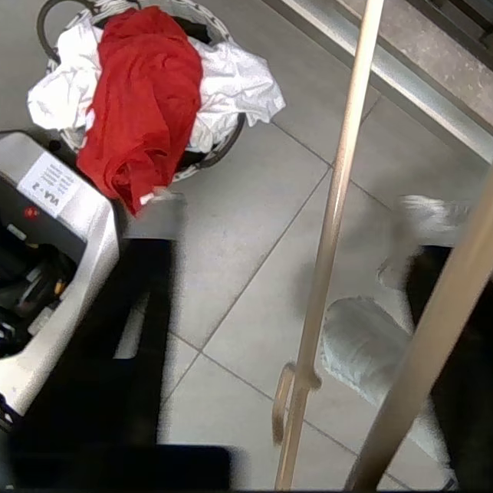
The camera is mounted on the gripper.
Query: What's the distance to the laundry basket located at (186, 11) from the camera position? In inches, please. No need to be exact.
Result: 39 in.
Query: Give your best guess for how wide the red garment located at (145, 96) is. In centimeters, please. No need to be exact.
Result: 20 cm.
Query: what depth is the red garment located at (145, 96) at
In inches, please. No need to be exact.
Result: 37 in.
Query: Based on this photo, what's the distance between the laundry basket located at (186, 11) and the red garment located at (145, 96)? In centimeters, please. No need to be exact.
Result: 21 cm.
